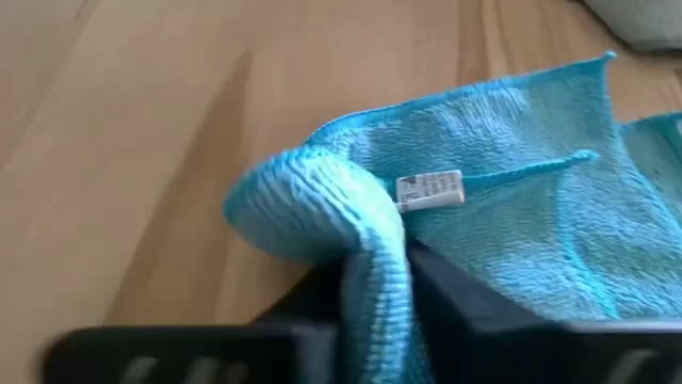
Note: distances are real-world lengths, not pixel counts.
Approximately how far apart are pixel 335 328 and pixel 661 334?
4.3cm

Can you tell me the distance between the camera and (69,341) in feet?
0.115

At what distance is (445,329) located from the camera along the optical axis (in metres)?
0.069

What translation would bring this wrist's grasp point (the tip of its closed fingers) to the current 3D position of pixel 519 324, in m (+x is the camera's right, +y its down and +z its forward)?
(0.019, 0.003, -0.052)

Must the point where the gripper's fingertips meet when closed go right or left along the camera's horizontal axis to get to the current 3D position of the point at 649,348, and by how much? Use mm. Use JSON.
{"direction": "right", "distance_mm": 20}

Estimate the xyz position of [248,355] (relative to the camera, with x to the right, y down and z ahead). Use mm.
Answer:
(-10, 17, 35)

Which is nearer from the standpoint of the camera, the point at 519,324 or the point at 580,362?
the point at 580,362

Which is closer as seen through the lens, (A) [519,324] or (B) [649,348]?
(B) [649,348]

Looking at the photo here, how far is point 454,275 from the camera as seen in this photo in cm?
7.7

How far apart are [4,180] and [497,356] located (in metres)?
0.153

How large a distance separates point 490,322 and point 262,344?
0.041m

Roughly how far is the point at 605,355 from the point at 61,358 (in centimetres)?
5.6

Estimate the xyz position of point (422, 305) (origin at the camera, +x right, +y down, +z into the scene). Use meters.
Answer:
(0.019, 0.027, 0.082)

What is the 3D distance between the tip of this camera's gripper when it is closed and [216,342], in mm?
78

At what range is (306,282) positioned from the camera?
0.242 ft

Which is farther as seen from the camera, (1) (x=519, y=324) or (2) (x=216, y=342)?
(1) (x=519, y=324)

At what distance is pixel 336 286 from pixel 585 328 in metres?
0.046

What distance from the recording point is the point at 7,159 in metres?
0.118

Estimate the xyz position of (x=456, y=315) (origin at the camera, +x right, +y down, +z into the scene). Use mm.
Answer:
(21, 22, 63)

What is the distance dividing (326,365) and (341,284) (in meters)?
0.022

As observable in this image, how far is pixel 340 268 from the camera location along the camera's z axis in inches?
3.15

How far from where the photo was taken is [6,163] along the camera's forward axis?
0.117 m

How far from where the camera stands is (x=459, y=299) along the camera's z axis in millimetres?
67

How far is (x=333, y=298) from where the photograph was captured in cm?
6.7
